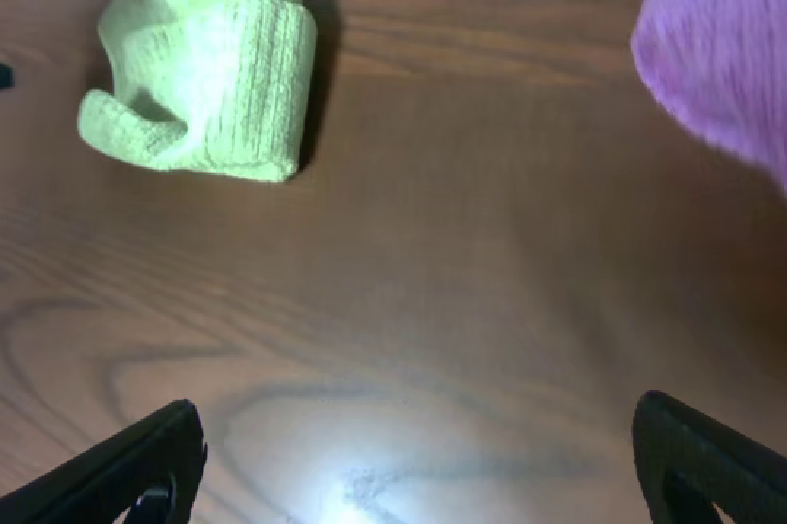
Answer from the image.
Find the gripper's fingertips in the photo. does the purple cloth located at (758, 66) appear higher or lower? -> In the photo, the purple cloth located at (758, 66) appears higher than the gripper's fingertips.
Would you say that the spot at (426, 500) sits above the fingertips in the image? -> No.
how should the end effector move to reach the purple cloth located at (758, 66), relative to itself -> Shift 12 cm right, 7 cm up and 10 cm forward.
